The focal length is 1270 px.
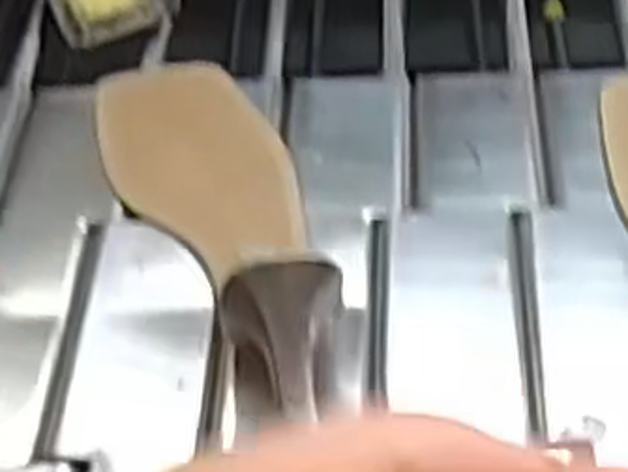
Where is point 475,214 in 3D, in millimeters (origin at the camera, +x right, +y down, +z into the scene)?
(74, -10, 580)

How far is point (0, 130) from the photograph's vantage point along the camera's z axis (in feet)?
2.095

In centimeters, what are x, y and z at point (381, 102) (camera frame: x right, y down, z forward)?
(3.4, -6.7, 63.8)

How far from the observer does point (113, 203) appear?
598 mm

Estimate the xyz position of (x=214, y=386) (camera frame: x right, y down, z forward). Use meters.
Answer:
(-0.040, 0.061, 0.527)

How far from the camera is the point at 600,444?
48.7 centimetres

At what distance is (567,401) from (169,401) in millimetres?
158

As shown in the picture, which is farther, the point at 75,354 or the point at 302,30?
the point at 302,30

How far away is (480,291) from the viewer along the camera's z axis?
54.9 centimetres

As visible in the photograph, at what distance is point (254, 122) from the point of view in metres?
0.620

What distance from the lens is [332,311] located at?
1.633 feet

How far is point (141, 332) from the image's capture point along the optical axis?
0.548 metres

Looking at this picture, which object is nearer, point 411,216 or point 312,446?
point 312,446

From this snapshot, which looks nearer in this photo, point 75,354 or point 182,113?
point 75,354

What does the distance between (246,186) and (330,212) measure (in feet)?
0.135

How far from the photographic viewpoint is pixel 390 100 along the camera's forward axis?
63.8cm

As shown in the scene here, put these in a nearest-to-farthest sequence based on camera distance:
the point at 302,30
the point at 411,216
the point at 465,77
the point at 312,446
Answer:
1. the point at 312,446
2. the point at 411,216
3. the point at 465,77
4. the point at 302,30

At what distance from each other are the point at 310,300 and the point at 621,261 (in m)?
0.152

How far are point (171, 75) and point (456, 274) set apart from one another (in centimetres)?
18.8

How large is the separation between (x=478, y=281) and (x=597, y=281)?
0.169ft

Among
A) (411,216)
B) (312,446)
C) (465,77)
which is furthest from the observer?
(465,77)

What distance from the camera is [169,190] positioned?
0.600 m

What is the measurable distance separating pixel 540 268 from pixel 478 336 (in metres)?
0.045
